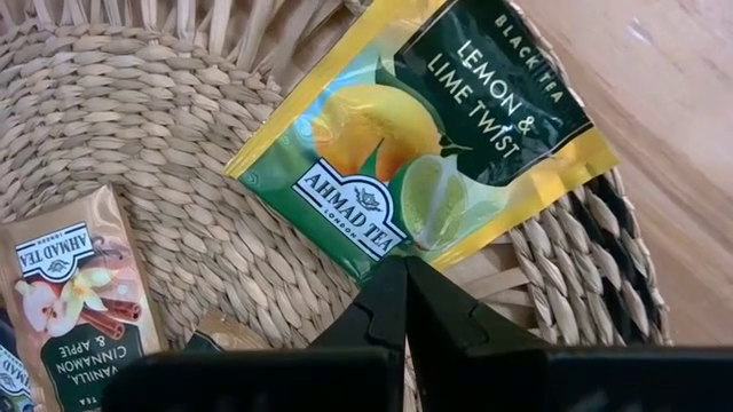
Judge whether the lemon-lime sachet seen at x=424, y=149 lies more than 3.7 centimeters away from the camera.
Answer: yes
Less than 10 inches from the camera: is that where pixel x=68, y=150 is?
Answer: yes
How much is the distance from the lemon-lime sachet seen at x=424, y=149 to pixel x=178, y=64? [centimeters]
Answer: 8.4 centimeters
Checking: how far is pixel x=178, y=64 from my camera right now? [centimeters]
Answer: 11.7 centimeters
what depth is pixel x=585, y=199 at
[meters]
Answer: 0.091 meters
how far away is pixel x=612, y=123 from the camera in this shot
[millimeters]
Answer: 91 millimeters
